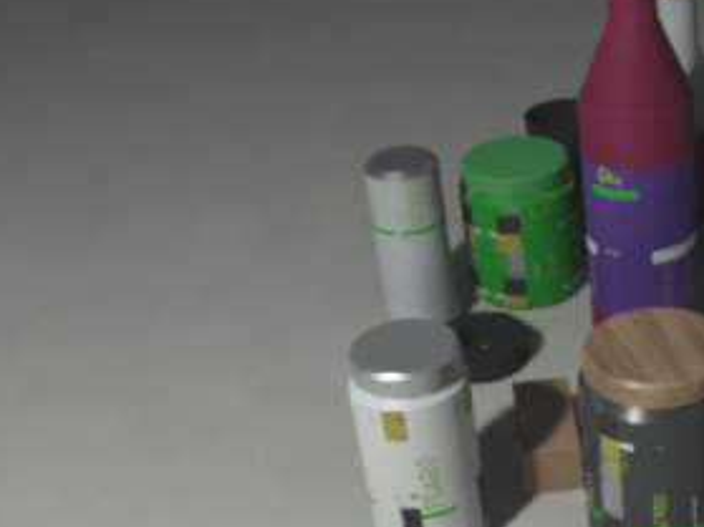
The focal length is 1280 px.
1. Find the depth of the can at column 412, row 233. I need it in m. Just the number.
0.912
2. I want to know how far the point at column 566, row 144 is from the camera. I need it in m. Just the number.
0.978
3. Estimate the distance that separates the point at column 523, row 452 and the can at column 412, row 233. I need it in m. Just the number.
0.213
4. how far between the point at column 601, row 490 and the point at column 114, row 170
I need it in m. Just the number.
0.790
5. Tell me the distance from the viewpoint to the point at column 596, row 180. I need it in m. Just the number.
0.829
